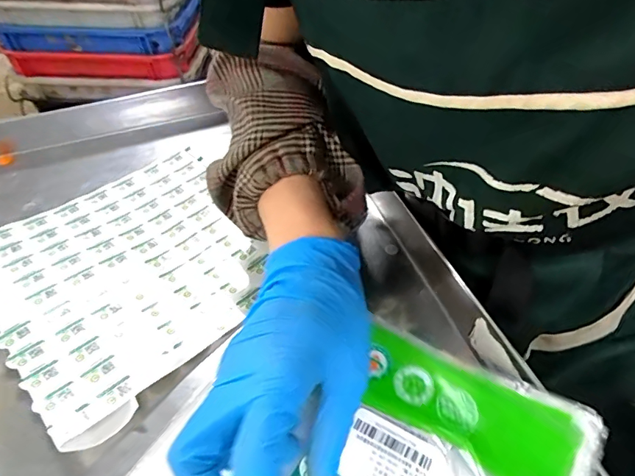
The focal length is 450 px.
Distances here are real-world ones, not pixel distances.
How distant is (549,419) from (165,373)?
23.8 cm

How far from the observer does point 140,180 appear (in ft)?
1.46

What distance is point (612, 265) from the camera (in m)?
0.33

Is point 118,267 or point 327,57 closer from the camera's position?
point 327,57

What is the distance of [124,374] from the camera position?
0.30 m

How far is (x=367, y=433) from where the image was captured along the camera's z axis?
256mm

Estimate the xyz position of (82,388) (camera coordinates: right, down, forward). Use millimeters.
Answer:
(-149, 96, 293)

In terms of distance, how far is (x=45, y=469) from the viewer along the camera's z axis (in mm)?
276

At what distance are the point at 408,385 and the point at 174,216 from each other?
25.3 cm

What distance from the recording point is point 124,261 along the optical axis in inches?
14.60

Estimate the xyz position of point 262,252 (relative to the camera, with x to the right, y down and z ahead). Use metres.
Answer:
(-0.046, 0.012, 0.379)

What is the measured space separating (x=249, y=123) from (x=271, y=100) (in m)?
0.02

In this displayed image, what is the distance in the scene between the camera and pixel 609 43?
0.16 meters

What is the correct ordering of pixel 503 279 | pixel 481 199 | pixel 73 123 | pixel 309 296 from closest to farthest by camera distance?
pixel 309 296, pixel 481 199, pixel 503 279, pixel 73 123

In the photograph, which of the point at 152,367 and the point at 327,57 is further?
the point at 152,367

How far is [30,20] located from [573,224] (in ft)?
7.21

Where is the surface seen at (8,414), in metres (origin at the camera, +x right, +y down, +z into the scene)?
(-0.200, 0.114, 0.302)

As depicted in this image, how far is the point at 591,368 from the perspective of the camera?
368 millimetres

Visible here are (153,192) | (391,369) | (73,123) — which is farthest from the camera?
(73,123)

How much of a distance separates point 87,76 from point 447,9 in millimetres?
1694

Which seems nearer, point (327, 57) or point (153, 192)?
point (327, 57)

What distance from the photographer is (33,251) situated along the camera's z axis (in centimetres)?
37.3

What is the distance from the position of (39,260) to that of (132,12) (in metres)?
1.32
